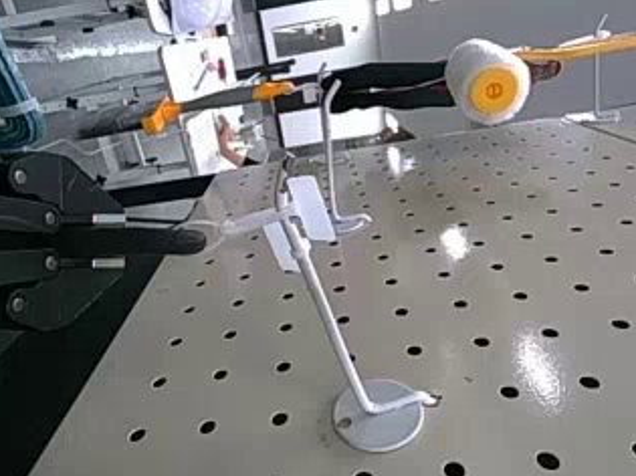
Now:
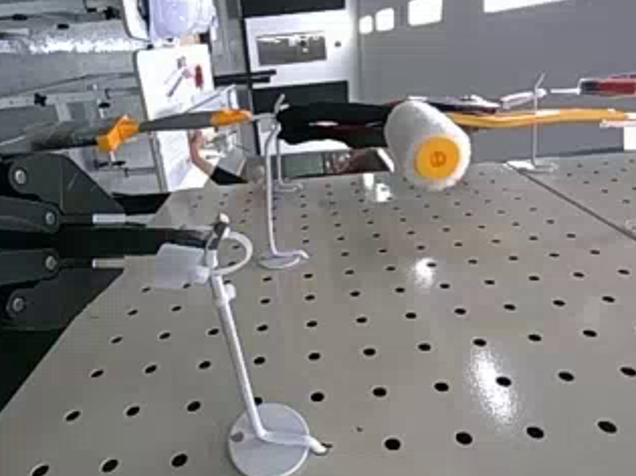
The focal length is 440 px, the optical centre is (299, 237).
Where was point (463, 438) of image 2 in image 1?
[588, 382]
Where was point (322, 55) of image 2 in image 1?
[339, 41]
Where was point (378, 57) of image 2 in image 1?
[398, 37]
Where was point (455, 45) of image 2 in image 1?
[479, 16]
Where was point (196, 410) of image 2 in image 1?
[287, 371]
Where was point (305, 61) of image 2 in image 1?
[323, 49]
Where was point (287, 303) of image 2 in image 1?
[360, 264]
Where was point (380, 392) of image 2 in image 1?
[482, 342]
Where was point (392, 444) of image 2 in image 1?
[509, 392]
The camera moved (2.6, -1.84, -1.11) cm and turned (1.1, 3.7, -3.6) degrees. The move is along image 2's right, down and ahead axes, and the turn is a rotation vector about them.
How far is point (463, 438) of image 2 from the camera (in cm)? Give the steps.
In image 1: (588, 382)
Lens distortion: small
With the camera's turn undone = (588, 382) rotated by (-1.1, -3.7, 3.6) degrees = (541, 402)
Parallax in x = 541 - 463 = 78 px
Pixels from centre = 541 - 299 = 242 px
Depth = (focal length * move right - pixels from centre * move ahead) / parallax = (440 * 2.6 - 242 * (-1.11)) / 78 = (1144 - (-268.62)) / 78 = 1412.62 / 78 = 18.1 cm
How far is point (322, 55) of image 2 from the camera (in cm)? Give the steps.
In image 1: (339, 41)
Lens distortion: small
With the camera's turn undone = (339, 41) rotated by (-1.1, -3.7, 3.6) degrees = (322, 54)
Parallax in y = 54 - 55 = -1 px, too small to triangulate
Depth ~ 503.6 cm
